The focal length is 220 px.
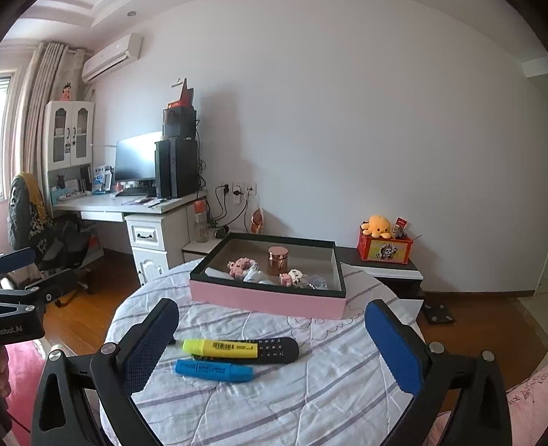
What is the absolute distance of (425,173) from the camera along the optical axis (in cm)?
124.1

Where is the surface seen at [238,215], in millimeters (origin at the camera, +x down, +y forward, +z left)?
(-51, 1538, 248)

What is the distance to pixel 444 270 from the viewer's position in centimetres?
136.5

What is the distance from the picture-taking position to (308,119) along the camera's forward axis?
1309mm

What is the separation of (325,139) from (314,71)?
0.489m

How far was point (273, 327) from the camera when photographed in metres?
0.330

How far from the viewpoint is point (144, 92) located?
1.433 metres

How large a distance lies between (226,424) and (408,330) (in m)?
0.217

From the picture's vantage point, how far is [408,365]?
0.192ft

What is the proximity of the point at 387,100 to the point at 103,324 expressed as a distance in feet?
7.819

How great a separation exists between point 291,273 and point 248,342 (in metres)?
0.195

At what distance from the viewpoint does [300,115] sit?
1.310 meters

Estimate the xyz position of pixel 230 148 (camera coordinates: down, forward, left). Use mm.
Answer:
(-508, 1439, 289)

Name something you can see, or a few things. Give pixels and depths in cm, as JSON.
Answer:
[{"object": "copper-coloured jar", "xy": [277, 261], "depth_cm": 47.6}, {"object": "blue highlighter", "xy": [213, 371], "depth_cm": 22.3}, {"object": "black remote control", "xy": [279, 349], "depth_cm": 27.0}, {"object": "yellow highlighter", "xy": [220, 347], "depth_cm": 25.1}, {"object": "pink box", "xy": [268, 299], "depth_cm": 35.7}]

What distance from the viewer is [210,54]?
1.280 meters

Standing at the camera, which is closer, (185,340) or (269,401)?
(269,401)

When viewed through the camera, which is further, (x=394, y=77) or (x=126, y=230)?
(x=126, y=230)

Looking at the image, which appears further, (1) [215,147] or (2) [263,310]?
(1) [215,147]
